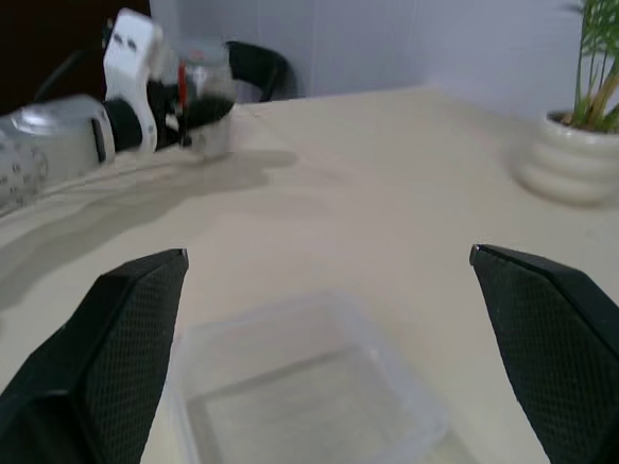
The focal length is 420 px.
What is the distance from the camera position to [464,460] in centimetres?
21.9

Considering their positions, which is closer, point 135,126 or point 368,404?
point 368,404

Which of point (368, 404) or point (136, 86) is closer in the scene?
point (368, 404)

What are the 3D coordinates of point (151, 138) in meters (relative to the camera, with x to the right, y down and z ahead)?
(-0.148, -0.088, 0.390)

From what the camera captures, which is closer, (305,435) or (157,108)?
(305,435)

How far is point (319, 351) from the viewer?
27.2 cm

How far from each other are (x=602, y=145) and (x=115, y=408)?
52.5 centimetres

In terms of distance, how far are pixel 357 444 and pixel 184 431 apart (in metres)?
0.093

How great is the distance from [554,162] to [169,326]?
1.625 feet

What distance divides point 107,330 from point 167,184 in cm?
42.6

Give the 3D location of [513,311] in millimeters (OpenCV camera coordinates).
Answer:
(41, 16, 85)

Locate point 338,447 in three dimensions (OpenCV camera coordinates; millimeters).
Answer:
(15, 114, 221)

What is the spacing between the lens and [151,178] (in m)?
0.472

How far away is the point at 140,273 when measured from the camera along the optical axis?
0.077 metres

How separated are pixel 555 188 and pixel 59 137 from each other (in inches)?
19.56

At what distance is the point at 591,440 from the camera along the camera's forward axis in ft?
0.208

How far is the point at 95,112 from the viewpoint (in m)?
0.345

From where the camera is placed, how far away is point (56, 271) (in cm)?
33.2

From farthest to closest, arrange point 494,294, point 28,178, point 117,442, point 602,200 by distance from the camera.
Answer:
point 602,200, point 28,178, point 494,294, point 117,442

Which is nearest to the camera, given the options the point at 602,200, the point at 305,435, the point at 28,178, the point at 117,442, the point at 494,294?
the point at 117,442

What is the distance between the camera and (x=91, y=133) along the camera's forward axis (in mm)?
346

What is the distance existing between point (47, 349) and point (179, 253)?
0.038 meters

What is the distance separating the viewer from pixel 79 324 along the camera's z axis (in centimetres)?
6.4
